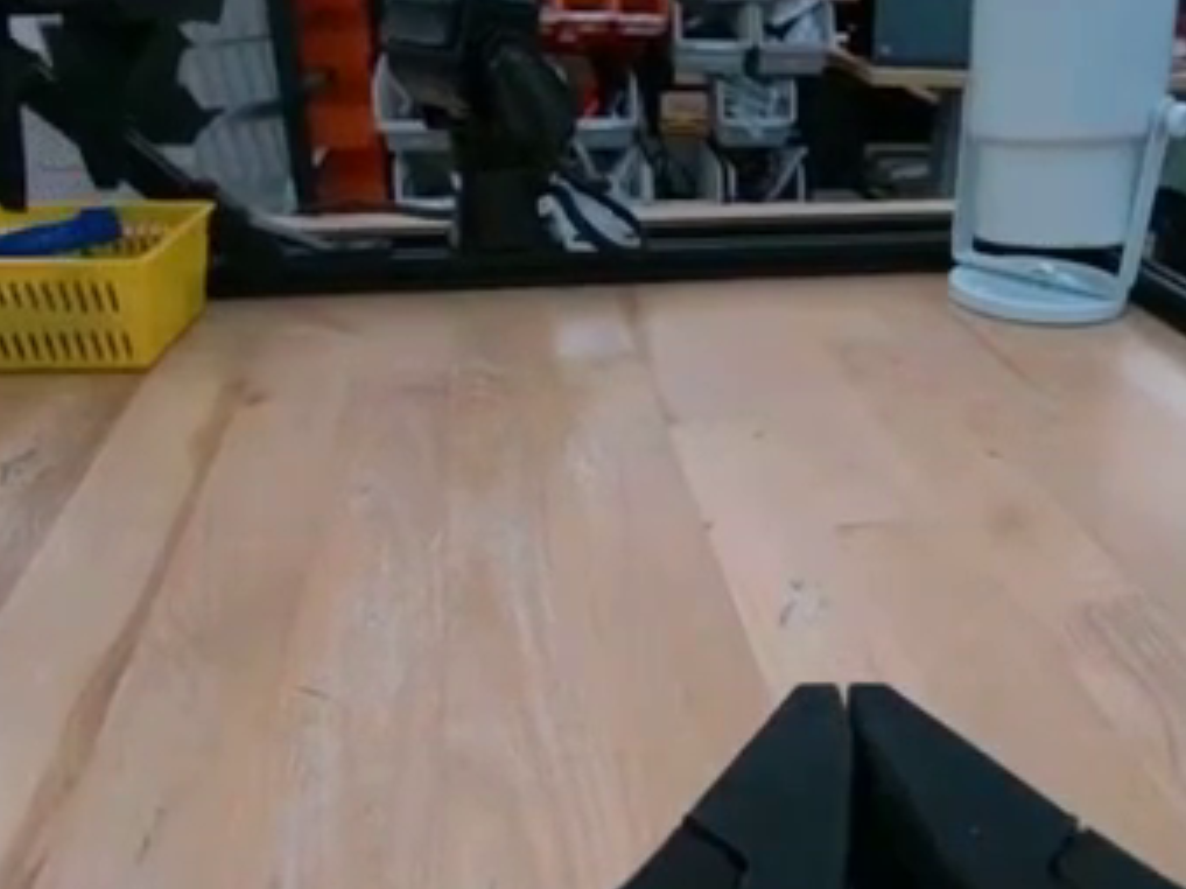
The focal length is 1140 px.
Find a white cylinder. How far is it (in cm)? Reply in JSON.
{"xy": [1068, 71], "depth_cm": 57.3}
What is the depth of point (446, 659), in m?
0.347
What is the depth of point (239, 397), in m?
0.520
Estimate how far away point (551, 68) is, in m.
0.632
